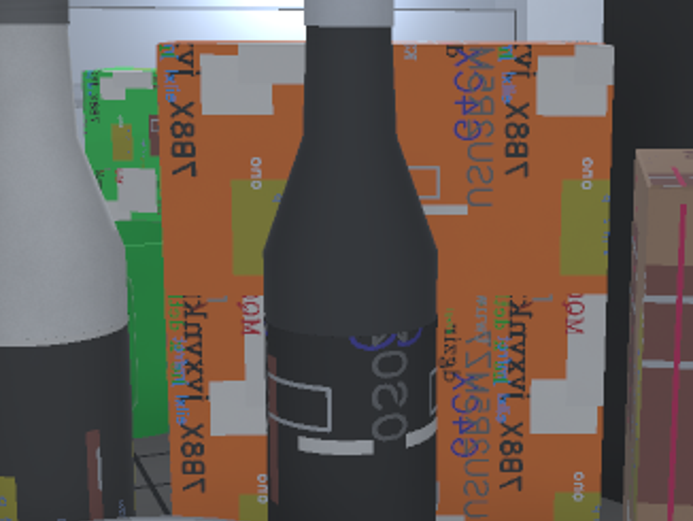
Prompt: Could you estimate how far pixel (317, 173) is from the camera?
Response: It's about 417 millimetres away.

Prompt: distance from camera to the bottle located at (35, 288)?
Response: I'd estimate 412 millimetres.

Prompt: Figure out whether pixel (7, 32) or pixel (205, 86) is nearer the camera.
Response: It looks like pixel (7, 32) is nearer.

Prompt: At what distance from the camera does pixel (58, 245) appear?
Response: I'd estimate 415 millimetres.

